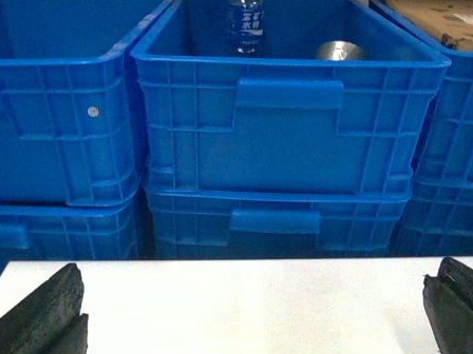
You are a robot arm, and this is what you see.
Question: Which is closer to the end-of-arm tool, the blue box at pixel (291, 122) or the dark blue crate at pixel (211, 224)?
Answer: blue box

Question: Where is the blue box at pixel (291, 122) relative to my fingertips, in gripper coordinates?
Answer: right: 0.068 m, down: 0.113 m, forward: 0.337 m

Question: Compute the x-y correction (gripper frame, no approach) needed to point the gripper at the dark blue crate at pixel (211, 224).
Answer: left: 0.018 m, down: 0.251 m

